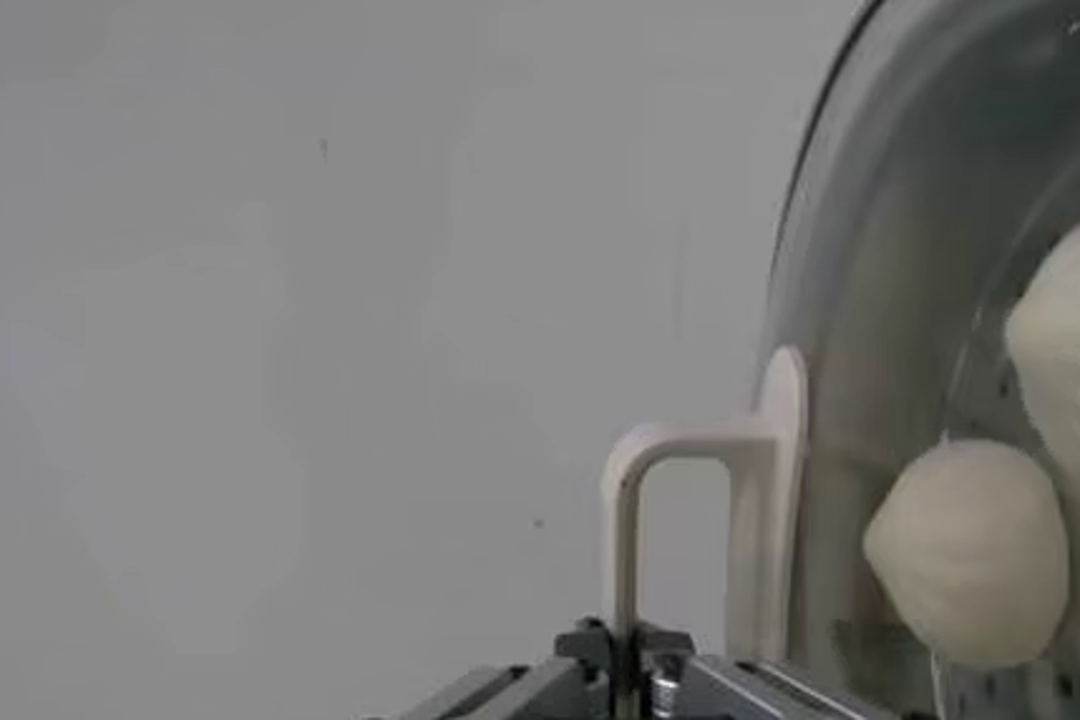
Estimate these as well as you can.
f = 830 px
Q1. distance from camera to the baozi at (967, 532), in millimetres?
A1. 263 millimetres

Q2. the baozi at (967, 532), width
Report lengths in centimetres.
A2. 6.1 centimetres

